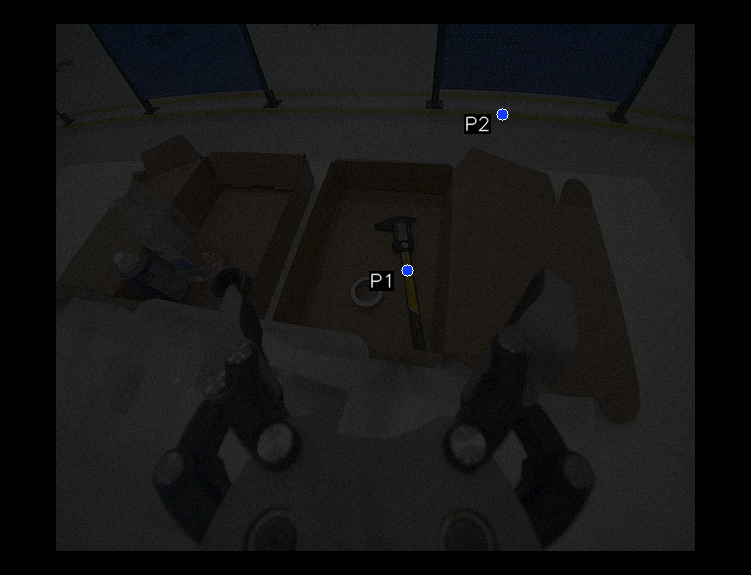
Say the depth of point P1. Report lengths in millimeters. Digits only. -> 392
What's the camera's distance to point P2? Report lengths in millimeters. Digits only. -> 1882
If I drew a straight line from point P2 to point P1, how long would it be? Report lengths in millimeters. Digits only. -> 2237
